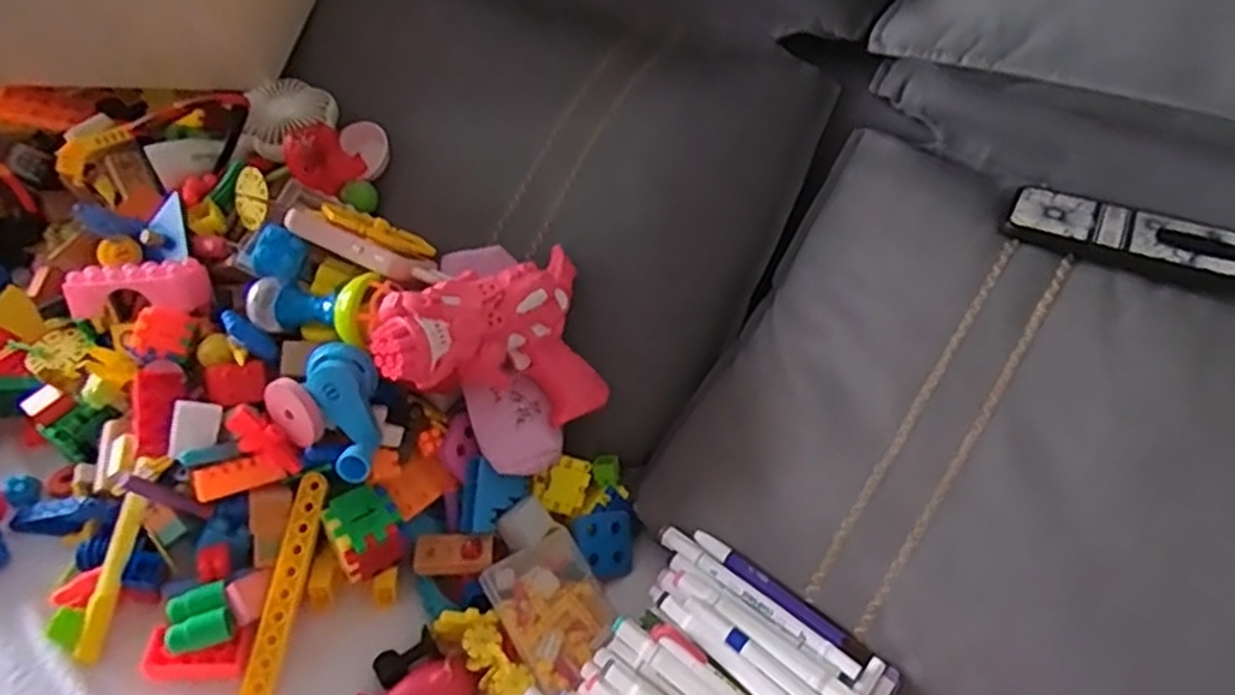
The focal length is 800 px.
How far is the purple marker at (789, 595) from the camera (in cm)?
58.3
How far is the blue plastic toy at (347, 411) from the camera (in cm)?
61.3
